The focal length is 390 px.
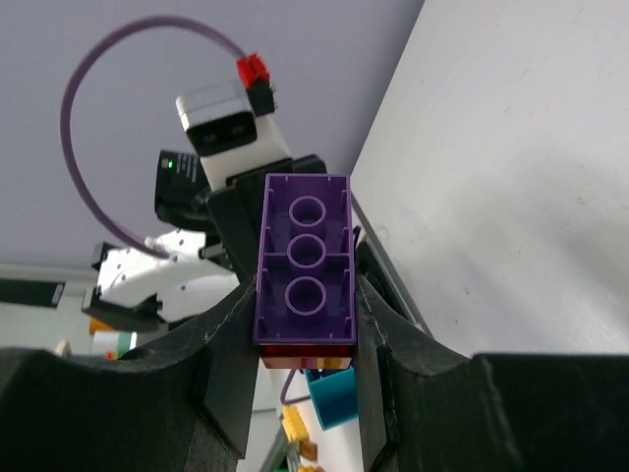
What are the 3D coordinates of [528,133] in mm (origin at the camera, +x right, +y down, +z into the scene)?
(217, -106, 403)

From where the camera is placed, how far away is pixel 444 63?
0.549m

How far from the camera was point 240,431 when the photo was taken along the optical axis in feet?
0.350

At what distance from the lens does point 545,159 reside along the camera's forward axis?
0.379 m

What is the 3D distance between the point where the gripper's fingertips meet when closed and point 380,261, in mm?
491

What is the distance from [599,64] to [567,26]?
0.064m

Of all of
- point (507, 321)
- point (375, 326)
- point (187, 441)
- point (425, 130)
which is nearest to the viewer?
point (187, 441)

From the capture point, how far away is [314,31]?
2.136 ft

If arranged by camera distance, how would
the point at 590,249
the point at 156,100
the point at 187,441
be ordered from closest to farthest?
the point at 187,441 < the point at 590,249 < the point at 156,100

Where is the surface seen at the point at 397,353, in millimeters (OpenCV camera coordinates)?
(15, 23, 75)

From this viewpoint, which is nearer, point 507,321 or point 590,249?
point 590,249

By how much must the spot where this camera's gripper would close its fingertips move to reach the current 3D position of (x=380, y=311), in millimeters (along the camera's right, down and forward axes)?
(21, 2, -46)

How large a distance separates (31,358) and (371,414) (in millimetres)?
70

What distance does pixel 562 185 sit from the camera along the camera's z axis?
0.360 meters

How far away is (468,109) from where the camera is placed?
0.493m

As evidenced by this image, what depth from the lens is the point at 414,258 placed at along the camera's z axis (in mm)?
559

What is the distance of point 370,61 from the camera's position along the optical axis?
27.59 inches

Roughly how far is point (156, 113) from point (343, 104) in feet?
1.106

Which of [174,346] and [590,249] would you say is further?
[590,249]

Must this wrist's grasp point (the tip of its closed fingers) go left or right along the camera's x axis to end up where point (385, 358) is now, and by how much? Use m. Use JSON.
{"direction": "right", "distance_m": 0.017}

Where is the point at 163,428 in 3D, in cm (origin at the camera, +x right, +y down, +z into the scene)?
(-2.5, 3.1, 6.0)

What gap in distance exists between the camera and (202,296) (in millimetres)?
524

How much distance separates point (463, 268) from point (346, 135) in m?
0.413

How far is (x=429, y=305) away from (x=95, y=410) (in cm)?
50.6

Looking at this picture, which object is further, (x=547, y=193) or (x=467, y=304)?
(x=467, y=304)

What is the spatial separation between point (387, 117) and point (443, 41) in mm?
157

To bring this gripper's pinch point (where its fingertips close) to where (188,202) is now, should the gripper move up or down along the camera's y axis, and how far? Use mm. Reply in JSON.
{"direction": "up", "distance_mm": 45}
